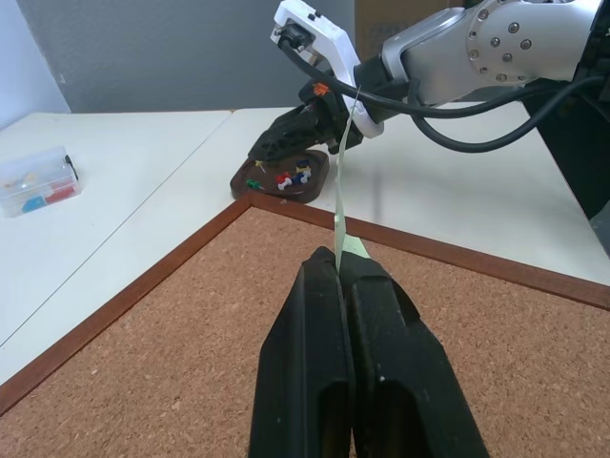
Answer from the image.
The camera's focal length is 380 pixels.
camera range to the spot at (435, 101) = 28.0 cm
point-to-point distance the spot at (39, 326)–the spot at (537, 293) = 33.8 cm
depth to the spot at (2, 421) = 19.8 cm
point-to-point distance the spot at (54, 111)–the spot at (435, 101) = 79.9 cm
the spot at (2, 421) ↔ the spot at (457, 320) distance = 25.6 cm
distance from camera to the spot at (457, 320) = 21.6 cm
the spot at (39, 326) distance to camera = 26.8 cm
